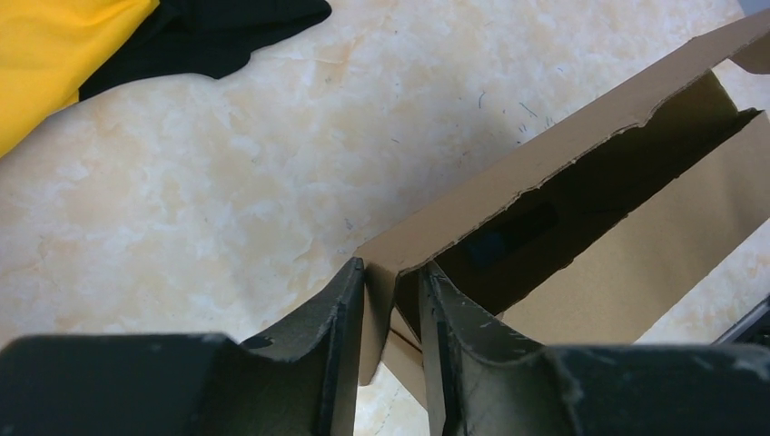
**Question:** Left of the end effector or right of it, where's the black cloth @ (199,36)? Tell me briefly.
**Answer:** Easy: left.

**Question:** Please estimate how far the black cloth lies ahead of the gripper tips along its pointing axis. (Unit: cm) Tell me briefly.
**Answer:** 24.4 centimetres or so.

